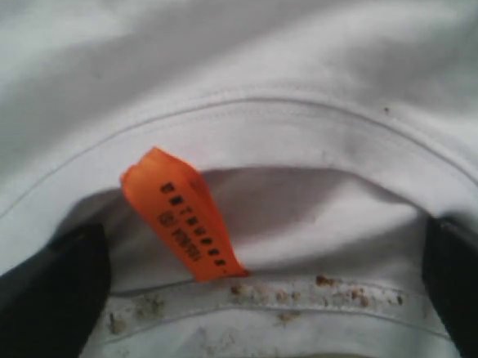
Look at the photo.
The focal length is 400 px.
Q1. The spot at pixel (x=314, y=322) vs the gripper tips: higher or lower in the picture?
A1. lower

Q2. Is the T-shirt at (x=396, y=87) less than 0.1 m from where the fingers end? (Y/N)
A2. Y

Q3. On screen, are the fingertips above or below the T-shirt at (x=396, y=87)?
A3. below

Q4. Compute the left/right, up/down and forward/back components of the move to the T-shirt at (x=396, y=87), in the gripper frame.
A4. 0.036 m right; 0.047 m up; 0.008 m forward

